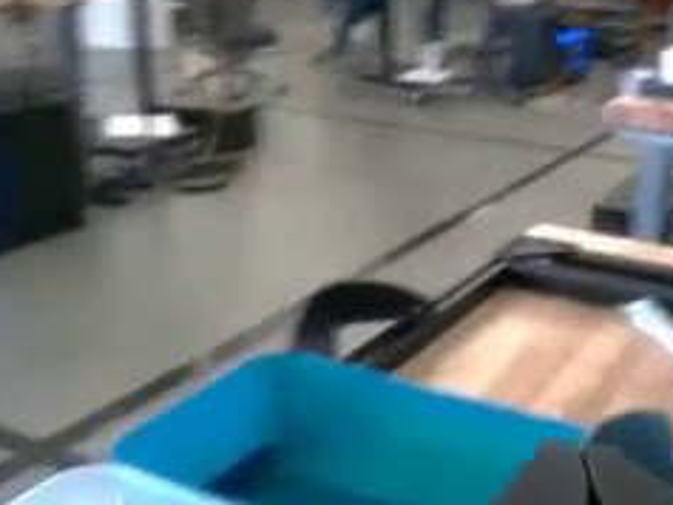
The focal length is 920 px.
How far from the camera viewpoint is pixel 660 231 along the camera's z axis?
5.841 ft

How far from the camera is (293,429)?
500mm

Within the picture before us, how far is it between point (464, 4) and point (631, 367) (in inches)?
203.09

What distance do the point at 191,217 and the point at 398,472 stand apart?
143.29 inches

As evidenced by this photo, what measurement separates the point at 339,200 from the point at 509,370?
362.3 cm

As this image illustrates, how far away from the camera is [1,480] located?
2.142 m

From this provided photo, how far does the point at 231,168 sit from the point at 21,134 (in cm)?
121.4

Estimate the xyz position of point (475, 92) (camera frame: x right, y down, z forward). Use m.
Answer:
(0.872, -0.985, 5.739)

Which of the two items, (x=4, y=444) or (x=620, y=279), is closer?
(x=620, y=279)

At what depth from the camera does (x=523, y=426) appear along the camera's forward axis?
424 mm

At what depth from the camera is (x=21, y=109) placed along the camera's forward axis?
371.9cm

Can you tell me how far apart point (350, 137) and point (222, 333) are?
2.581 meters

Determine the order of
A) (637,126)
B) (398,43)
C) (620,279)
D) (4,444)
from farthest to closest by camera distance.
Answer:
(398,43)
(4,444)
(637,126)
(620,279)

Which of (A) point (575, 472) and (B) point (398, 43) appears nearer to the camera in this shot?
(A) point (575, 472)

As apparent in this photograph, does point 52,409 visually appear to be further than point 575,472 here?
Yes

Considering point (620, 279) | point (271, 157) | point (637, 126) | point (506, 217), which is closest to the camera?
point (620, 279)

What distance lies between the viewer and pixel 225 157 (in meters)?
4.913

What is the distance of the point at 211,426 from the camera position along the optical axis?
0.467 meters

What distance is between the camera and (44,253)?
143.05 inches

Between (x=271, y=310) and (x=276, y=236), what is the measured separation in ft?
2.467

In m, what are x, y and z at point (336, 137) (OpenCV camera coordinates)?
(0.022, -0.634, 5.314)

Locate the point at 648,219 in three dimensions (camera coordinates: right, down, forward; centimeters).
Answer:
(62.3, -6.8, 178.1)

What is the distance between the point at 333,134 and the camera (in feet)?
17.557
